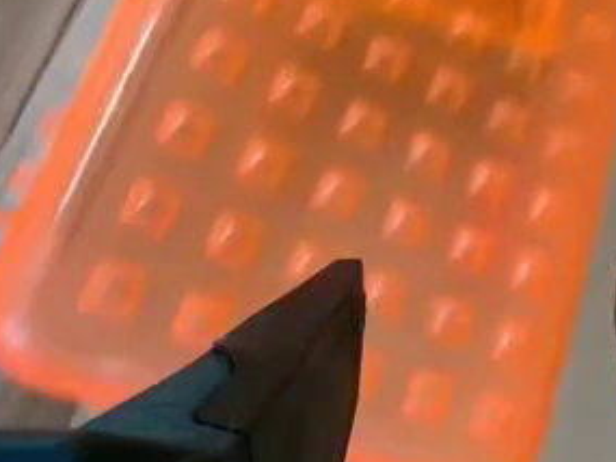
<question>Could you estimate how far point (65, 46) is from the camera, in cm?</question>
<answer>20.5cm</answer>
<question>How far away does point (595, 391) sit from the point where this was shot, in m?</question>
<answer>0.240m</answer>
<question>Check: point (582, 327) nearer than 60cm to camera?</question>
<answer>yes</answer>
